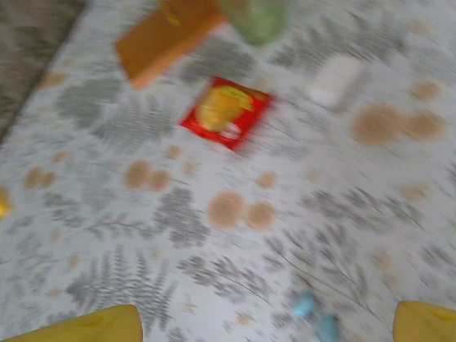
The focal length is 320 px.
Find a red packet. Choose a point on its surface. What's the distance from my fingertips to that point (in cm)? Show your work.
Where the fingertips would meet: at (267, 319), depth ≈ 9.3 cm
Red packet: at (229, 108), depth ≈ 36.9 cm
Ahead = object depth − fingertip depth = 36.9 − 9.3 = 27.6 cm
Right of the fingertips ≈ -4.0 cm
Down from the fingertips ≈ -13.7 cm
Distance = √(ahead² + right² + down²) = √(27.6² + (-4.0)² + (-13.7)²) = 31.1 cm
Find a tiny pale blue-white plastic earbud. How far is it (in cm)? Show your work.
Position in the image: (304, 306)
Opposite edges: (298, 317), (312, 293)
Apparent size = √((312 − 298)² + (317 − 293)²) = 28 px
True size ≈ 2.3 cm
Depth = focal length × true size / apparent size = 320 × 2.3 / 28 = 26.3 cm
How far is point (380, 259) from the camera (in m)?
0.26
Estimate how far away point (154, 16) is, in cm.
50.4
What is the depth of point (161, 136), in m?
0.42
